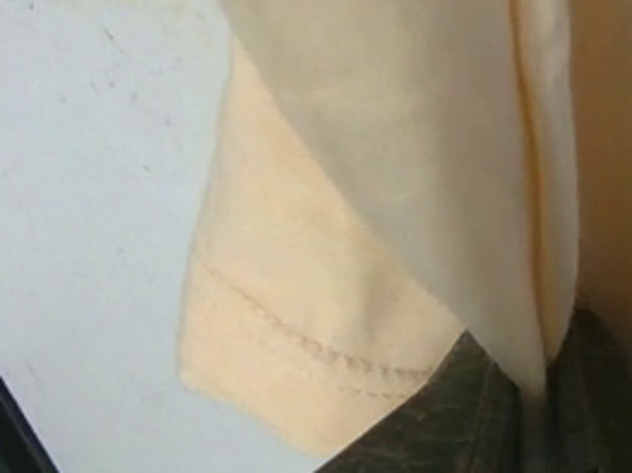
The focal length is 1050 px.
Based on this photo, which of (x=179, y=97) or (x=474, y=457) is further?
(x=179, y=97)

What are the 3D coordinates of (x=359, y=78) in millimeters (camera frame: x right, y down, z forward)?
(5, -19, 125)

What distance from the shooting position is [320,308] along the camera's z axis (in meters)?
0.155

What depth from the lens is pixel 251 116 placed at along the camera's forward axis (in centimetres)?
14.5

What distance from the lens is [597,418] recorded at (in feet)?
0.324

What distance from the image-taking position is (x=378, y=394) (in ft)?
0.531

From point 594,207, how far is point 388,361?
0.144 feet

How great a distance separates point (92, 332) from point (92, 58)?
0.254 ft

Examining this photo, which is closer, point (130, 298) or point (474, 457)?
point (474, 457)

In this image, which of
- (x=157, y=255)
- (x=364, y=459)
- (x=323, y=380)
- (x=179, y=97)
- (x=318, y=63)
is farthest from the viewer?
(x=157, y=255)

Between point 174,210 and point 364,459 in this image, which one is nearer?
point 364,459

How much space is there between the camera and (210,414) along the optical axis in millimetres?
239

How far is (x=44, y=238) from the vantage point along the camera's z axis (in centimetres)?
23.6

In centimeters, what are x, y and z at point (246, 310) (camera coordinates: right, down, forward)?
(-0.9, 1.1, 16.1)

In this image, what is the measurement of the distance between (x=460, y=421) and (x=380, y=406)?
2.49 inches

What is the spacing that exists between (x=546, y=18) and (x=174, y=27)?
0.074 m

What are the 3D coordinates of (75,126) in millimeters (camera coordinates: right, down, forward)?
(-43, -20, 205)

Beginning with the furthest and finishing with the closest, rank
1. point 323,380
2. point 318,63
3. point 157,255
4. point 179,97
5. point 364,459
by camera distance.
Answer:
point 157,255 → point 179,97 → point 323,380 → point 318,63 → point 364,459

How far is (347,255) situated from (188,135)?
0.169ft

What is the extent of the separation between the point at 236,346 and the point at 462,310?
47 mm

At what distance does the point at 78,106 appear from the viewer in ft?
0.660

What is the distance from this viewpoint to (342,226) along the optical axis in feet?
0.475

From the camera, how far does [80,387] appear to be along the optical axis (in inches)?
10.50
